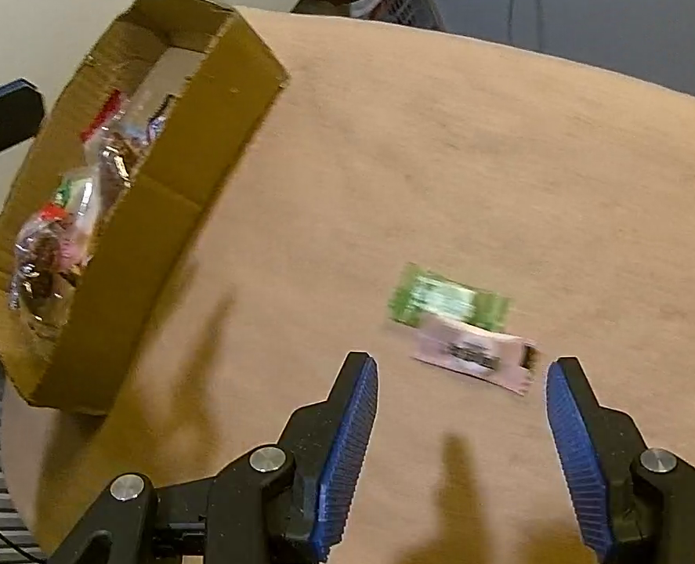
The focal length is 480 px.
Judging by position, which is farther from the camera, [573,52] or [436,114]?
[573,52]

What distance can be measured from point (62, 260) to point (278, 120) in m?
0.16

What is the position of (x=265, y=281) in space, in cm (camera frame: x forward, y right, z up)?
(24.8, -4.3, 0.0)

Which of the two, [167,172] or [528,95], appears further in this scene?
[167,172]

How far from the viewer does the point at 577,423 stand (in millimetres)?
86

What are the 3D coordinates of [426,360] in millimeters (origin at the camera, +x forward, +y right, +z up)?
(198, 32, -33)

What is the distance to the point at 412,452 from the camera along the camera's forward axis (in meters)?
0.19

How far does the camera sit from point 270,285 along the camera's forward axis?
9.68 inches

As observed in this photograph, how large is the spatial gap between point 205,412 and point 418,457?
12.0 cm

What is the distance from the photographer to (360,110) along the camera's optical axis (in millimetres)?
249

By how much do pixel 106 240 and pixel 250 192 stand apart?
0.09 metres

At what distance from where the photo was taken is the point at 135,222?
242mm

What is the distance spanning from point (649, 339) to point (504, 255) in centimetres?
6.9

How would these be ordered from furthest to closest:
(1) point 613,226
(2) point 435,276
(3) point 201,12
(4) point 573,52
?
(4) point 573,52, (3) point 201,12, (2) point 435,276, (1) point 613,226

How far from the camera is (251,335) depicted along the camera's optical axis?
0.24 metres

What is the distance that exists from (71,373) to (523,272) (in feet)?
0.81

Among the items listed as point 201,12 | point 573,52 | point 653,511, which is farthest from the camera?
point 573,52

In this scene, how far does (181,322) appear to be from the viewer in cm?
27.0

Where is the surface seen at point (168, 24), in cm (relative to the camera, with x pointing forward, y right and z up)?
(32.9, -15.5, 19.6)

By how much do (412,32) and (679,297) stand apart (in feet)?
0.67

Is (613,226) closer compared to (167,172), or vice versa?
(613,226)

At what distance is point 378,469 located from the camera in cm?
19.6

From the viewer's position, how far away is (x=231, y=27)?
232 millimetres
